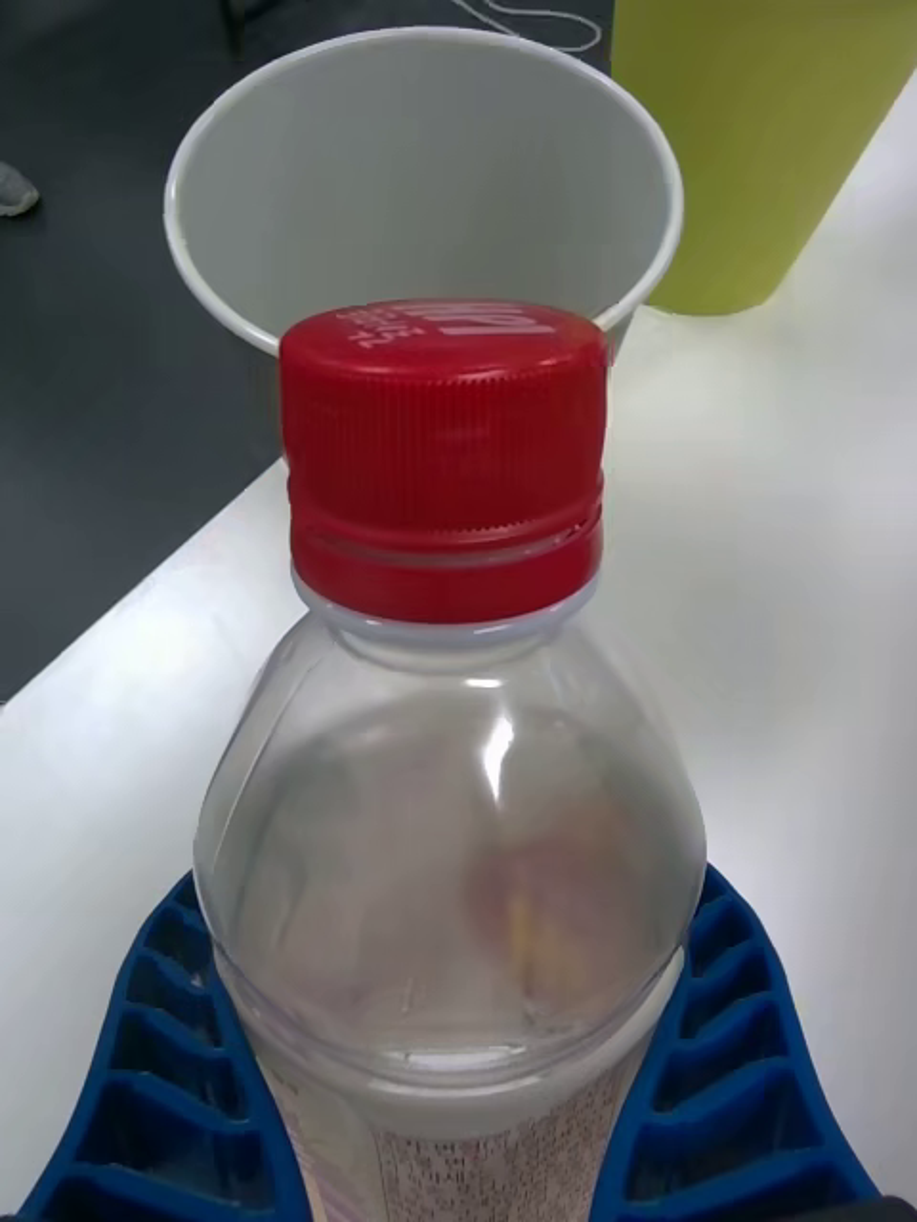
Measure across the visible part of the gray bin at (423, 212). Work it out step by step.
Actual size ≈ 20.5 cm
Edge pixels: (164, 195), (680, 184)
Apparent size = √((680 − 164)² + (195 − 184)²) = 516 px
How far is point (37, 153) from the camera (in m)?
1.859
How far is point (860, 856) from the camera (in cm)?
41.4
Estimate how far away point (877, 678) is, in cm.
45.5
